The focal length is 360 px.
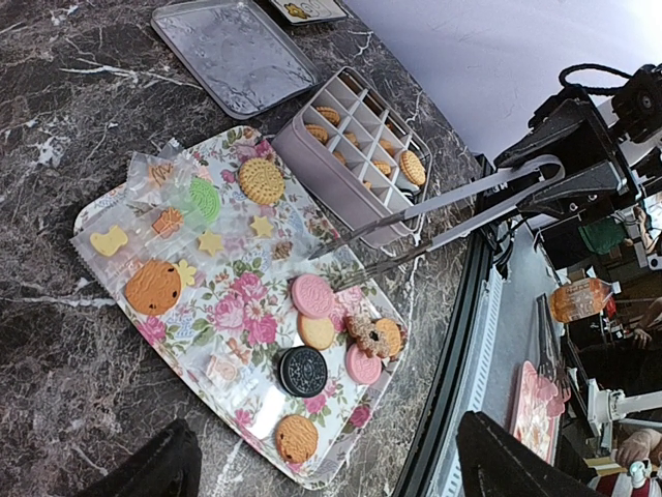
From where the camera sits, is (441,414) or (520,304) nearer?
(441,414)

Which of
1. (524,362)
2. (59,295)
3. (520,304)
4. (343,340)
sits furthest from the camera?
(520,304)

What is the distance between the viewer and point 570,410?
31.03 inches

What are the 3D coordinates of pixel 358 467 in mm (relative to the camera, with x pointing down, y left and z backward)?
(213, -35, -303)

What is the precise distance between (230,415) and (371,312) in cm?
19.4

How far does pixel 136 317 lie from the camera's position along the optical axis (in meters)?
0.219

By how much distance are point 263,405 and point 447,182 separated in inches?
20.40

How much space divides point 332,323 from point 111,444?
22.1 cm

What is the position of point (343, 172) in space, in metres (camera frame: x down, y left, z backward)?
(-0.078, -0.022, -0.351)

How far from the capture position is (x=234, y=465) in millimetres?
235

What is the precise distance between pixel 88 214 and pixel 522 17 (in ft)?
2.758

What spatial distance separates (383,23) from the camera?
685mm

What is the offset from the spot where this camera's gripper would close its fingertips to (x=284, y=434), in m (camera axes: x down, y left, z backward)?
(0.096, 0.033, -0.171)

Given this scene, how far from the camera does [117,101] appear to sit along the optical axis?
0.888 feet

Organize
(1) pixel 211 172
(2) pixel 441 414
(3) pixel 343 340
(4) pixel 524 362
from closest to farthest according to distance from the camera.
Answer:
(1) pixel 211 172 < (3) pixel 343 340 < (2) pixel 441 414 < (4) pixel 524 362

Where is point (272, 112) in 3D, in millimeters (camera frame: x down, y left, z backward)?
(-161, 58, -394)

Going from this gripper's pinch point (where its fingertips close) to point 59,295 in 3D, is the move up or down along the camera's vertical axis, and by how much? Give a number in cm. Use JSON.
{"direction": "up", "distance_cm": 2.3}

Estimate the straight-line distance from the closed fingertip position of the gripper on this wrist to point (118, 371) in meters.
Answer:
0.189

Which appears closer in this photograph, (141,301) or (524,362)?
(141,301)

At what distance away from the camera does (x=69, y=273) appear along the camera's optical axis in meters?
0.209

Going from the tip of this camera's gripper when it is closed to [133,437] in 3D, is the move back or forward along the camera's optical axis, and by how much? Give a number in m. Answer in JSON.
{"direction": "forward", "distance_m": 0.107}

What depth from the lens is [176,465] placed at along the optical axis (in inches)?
2.98

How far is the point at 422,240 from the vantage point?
50.0 cm

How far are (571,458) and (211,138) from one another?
3.898 ft

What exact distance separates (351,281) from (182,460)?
0.966ft

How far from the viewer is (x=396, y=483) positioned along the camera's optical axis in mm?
323

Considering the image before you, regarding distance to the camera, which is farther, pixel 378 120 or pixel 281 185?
pixel 378 120
